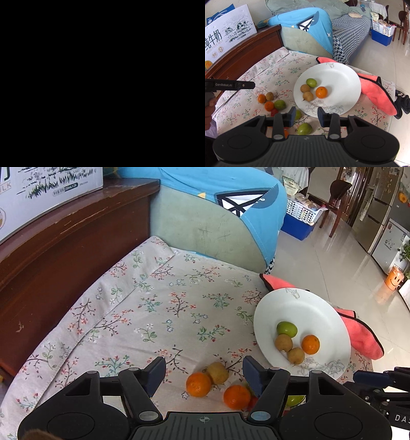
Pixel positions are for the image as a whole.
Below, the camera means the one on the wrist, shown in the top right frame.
Q: Determine the physical width of the orange at (321, 92). Report lengths in centimetres. Tell me briefly.
A: Looks like 3.2 centimeters.
Q: Can the hand, opened 4.8 centimeters, get around the green fruit at (311, 83)? Yes or no?
A: Yes
Q: Which of the white plate at (339, 77) or the pink towel at (376, 92) is the shorter distance from the camera? Tell me briefly.
A: Should be the pink towel.
